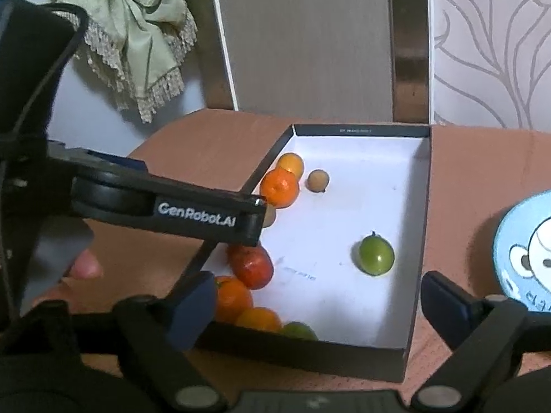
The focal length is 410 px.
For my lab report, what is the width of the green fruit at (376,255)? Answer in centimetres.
About 3.4 cm.
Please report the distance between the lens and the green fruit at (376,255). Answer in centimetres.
It's about 32.2 cm away.
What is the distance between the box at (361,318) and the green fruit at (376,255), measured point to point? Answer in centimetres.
roughly 5.2 cm
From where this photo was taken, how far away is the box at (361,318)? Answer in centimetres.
It's 29.5 cm away.
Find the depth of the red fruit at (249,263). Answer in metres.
Somewhere near 0.316 m.
